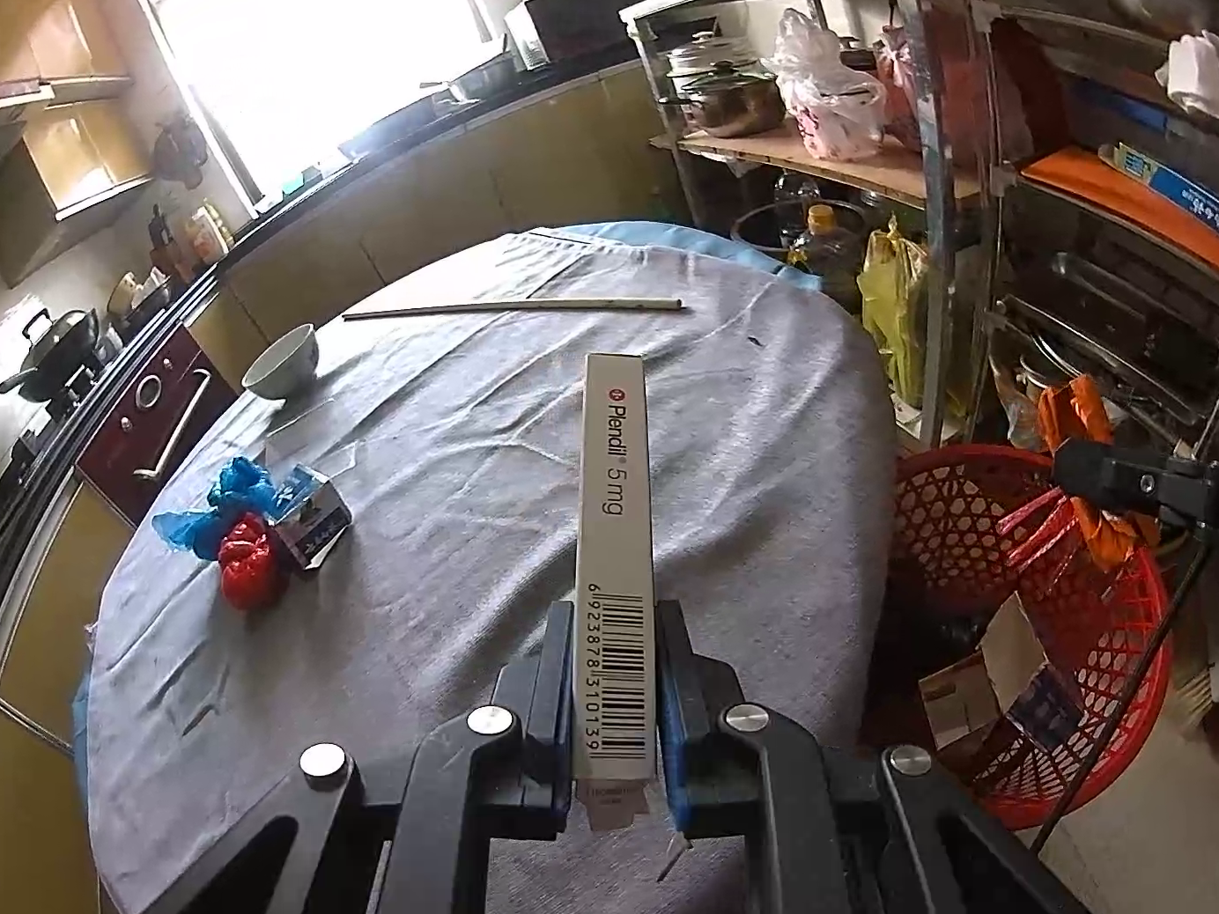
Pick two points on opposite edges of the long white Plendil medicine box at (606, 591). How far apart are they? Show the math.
Physical size ≈ 1.5 cm
Opposite edges: (575, 591), (654, 591)
Size in pixels = 654 - 575 = 79 px
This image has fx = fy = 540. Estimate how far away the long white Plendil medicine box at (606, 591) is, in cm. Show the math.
Depth = focal length * physical size / size in pixels = 540 * 1.5 / 79 = 10.3 cm
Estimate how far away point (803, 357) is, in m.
0.320
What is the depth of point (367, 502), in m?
0.384
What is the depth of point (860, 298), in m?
0.810
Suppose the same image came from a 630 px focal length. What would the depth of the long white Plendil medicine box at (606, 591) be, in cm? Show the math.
Depth = focal length * physical size / size in pixels = 630 * 1.5 / 79 = 12.0 cm
